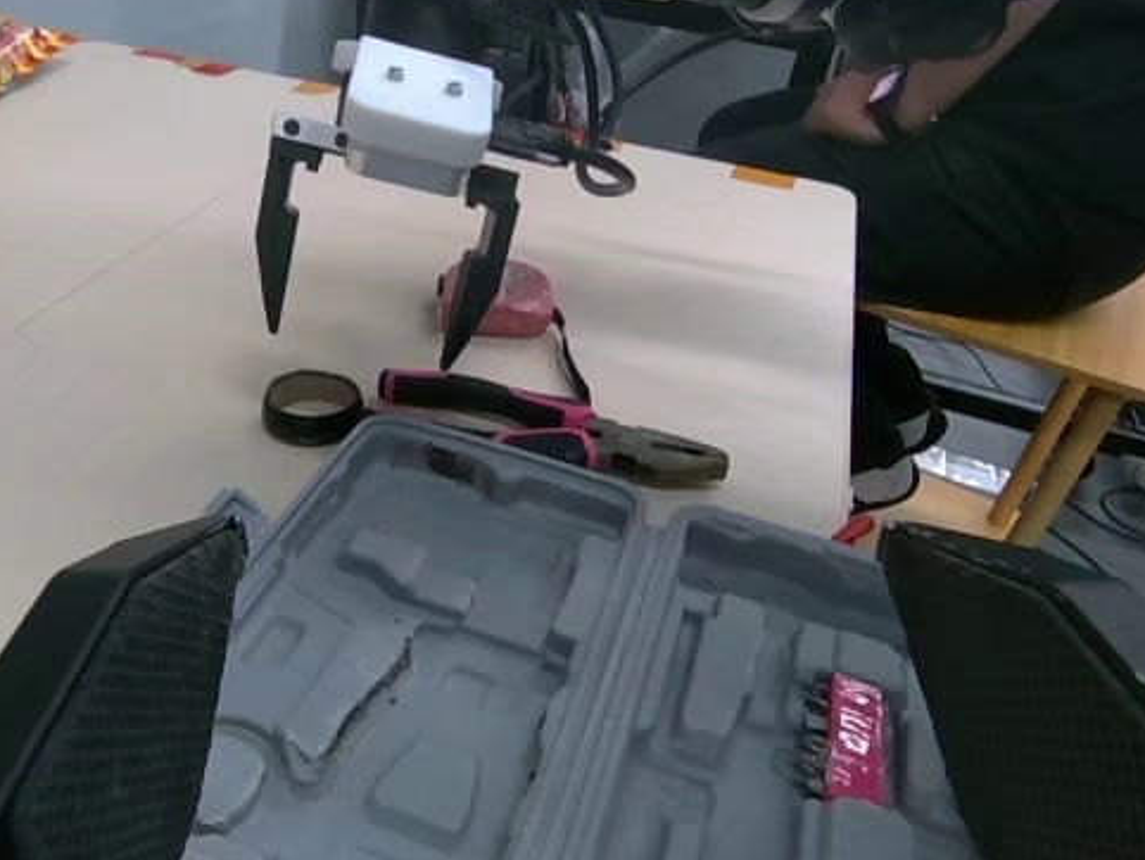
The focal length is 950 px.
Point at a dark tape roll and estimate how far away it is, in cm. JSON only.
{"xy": [331, 397], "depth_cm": 42.2}
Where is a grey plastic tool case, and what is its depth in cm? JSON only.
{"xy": [514, 702], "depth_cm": 29.2}
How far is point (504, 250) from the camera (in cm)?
38.7
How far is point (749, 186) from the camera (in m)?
0.68
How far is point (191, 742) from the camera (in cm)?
8.5
